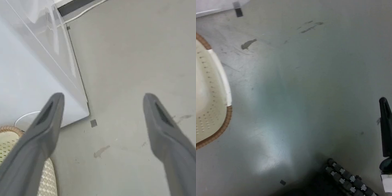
* **depth to the basket located at (3, 145) (cm):** 47.0
* **the spot at pixel (172, 80) depth (cm):** 51.6
* **depth of the spot at pixel (103, 128) (cm):** 51.7
* **the spot at pixel (80, 110) depth (cm):** 48.3
* **distance from camera to the spot at pixel (110, 192) (cm):** 43.5
* **the spot at pixel (157, 75) z distance from camera (cm):** 53.9
* **the spot at pixel (166, 151) depth value (cm):** 8.2
* **depth reading for the spot at pixel (60, 12) (cm):** 82.7
